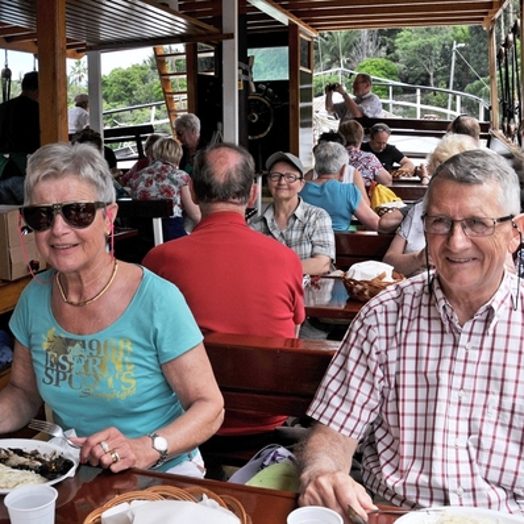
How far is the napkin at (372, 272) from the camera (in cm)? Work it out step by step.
Opposite edges: (347, 270), (392, 271)
True span ≈ 19.5 cm
Apparent span = √((392 - 347)² + (271 - 270)²) = 45 px
Focal length ≈ 720 px
Depth = focal length × true span / apparent span = 720 × 19.5 / 45 = 312.0 cm
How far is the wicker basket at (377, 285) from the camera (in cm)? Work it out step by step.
Opposite edges: (343, 284), (403, 279)
True span ≈ 25.3 cm
Apparent span = √((403 - 343)² + (284 - 279)²) = 60 px
Depth = focal length × true span / apparent span = 720 × 25.3 / 60 = 303.6 cm
